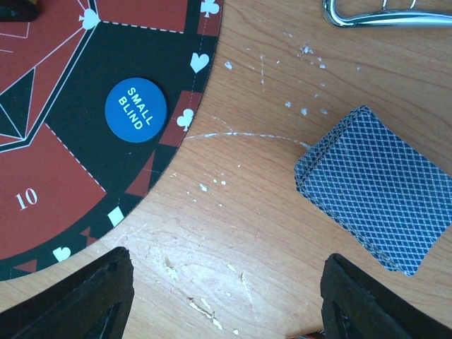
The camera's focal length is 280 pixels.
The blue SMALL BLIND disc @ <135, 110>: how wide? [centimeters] Roughly 4.9 cm
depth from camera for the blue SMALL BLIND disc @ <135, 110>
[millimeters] Roughly 206 mm
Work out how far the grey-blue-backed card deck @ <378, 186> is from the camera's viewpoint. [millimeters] Roughly 168 mm
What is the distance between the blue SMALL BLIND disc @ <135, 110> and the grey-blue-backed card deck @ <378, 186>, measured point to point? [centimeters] Roughly 17.3 cm
